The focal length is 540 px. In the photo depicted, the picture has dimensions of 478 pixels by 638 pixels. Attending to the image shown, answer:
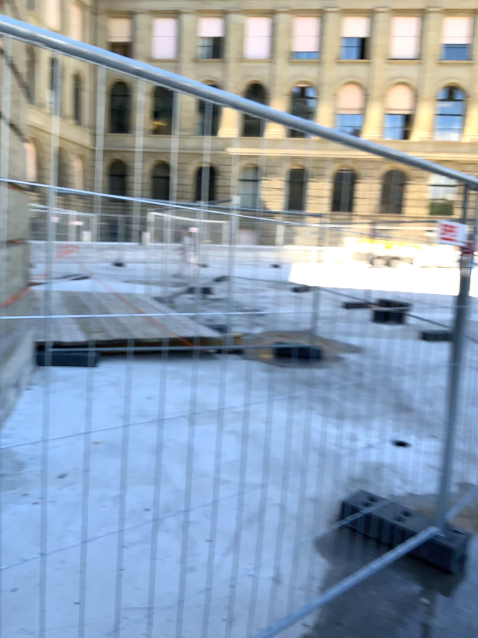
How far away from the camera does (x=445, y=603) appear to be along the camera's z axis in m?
2.51

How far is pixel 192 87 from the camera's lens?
4.39ft

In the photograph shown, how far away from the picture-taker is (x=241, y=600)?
2.44m

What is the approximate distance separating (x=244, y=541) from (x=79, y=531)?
88cm

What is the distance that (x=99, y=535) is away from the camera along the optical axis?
9.26ft

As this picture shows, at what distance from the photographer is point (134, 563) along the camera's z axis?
8.58 feet

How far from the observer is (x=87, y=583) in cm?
246

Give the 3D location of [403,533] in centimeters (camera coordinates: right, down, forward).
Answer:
(90, 119, 296)

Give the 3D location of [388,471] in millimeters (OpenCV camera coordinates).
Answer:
(1043, 1081, 3770)

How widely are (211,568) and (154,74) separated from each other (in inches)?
88.5

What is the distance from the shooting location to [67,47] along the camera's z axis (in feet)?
3.78

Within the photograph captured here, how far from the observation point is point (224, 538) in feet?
9.44

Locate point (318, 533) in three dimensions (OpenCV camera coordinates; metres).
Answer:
(0.44, 1.21, 3.01)

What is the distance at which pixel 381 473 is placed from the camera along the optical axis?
3.73m
